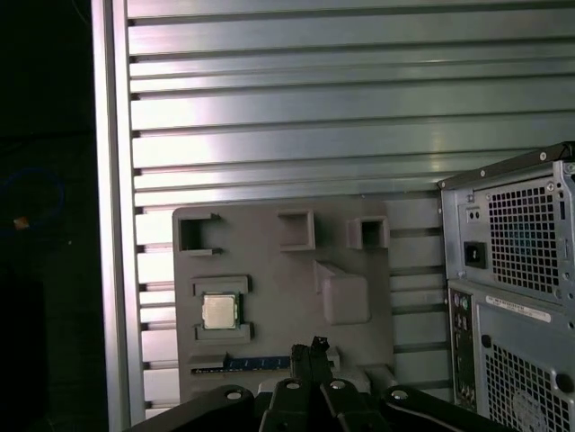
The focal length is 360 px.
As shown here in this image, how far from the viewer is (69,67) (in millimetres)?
1224

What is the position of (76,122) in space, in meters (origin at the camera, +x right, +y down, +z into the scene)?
(-0.725, -0.340, 1.221)

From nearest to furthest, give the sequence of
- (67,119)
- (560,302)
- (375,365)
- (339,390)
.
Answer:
1. (339,390)
2. (560,302)
3. (375,365)
4. (67,119)

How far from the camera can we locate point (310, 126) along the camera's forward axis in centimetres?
37.8

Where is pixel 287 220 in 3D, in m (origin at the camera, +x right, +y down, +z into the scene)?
(0.002, -0.001, 0.365)

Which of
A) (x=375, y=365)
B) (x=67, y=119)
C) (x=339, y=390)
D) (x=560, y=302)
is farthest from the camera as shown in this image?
(x=67, y=119)

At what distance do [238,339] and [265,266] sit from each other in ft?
0.249

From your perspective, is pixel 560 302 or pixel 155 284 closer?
pixel 560 302

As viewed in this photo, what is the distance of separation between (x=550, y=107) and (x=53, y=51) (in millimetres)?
1460

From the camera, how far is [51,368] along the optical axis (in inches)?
47.05

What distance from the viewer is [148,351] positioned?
0.365 metres

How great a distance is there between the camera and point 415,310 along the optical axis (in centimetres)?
37.3

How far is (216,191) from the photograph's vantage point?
37.3 cm

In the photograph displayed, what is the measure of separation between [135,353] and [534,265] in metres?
0.368

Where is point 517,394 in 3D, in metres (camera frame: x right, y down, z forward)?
(0.172, 0.129, 0.261)

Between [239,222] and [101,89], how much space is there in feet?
0.667

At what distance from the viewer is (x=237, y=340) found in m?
0.349

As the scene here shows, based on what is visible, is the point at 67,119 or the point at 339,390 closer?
the point at 339,390

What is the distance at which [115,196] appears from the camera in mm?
372

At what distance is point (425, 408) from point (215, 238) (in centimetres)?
29.2

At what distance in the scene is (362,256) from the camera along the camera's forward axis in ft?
1.204

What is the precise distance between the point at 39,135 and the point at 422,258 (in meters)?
1.349

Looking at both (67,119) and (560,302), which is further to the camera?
(67,119)
